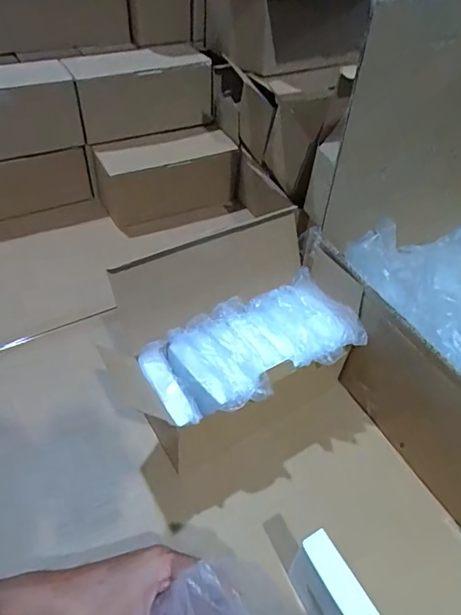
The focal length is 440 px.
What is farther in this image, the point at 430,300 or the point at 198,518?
the point at 430,300

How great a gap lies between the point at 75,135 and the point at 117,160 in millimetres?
70

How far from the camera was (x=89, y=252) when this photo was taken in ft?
2.358

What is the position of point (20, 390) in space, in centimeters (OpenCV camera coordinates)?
(-23.5, 9.3, 49.2)

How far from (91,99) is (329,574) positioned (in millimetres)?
648

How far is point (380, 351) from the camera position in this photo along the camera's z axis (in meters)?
0.444

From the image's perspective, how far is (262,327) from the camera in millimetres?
455

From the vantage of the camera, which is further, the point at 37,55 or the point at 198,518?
the point at 37,55

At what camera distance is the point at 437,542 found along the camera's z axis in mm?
406

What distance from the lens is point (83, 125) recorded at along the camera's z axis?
0.645 metres

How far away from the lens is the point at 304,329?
44.5 centimetres

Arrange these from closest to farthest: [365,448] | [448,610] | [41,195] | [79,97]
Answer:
[448,610] → [365,448] → [79,97] → [41,195]

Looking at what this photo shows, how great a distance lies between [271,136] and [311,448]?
0.425 m

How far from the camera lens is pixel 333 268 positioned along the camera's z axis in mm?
470

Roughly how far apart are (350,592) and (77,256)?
0.599 meters

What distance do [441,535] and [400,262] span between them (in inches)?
10.85

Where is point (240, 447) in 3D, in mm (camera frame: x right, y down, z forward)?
(11, 146, 460)

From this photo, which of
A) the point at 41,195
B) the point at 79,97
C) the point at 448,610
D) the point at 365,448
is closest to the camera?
the point at 448,610

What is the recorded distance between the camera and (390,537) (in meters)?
0.412

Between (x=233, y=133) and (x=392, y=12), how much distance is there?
450mm

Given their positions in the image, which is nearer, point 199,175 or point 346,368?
point 346,368

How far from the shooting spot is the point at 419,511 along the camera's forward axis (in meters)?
0.415

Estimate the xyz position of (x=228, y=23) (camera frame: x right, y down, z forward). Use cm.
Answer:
(-0.3, -43.4, 67.1)
